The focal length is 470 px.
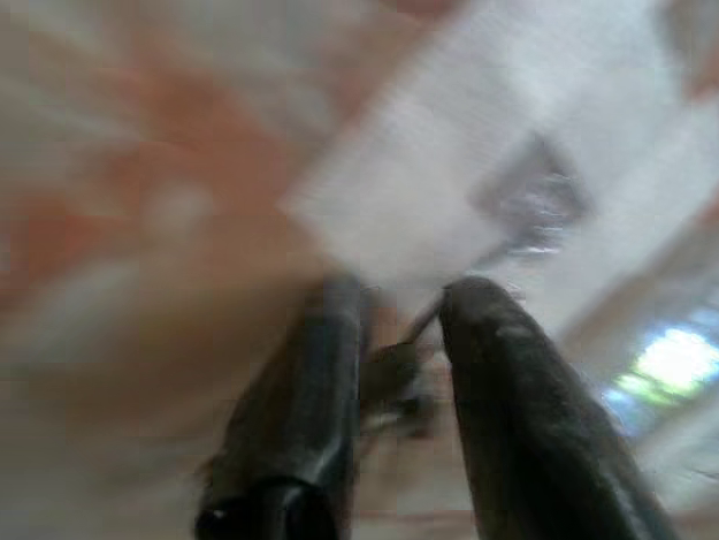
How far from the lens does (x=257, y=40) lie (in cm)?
7.9

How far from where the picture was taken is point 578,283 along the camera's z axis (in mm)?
133

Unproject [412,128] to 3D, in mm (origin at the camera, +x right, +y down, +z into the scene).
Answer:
(11, -29, 95)

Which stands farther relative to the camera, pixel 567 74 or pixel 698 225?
pixel 698 225

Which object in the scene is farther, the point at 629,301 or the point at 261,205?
the point at 629,301

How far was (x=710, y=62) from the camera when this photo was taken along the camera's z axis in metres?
0.107

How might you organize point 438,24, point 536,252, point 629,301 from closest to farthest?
point 438,24, point 536,252, point 629,301

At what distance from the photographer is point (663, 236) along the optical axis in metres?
0.134

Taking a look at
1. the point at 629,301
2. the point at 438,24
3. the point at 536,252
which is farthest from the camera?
the point at 629,301

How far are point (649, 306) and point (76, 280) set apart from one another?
16.5 centimetres

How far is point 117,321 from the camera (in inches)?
3.80

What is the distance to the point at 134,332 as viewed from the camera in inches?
3.87

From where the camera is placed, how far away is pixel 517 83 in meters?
0.096

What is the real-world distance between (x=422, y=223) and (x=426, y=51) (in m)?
0.036

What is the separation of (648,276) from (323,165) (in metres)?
0.111

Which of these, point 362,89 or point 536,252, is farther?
point 536,252

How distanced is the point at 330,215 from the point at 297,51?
33 millimetres

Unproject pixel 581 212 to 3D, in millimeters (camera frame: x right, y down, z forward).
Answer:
(57, -15, 119)

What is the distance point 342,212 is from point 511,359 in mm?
49

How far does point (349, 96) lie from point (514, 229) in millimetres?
53

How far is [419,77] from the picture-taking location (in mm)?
90

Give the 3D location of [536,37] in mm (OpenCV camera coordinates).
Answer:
(35, -47, 92)

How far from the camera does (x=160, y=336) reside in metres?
0.100
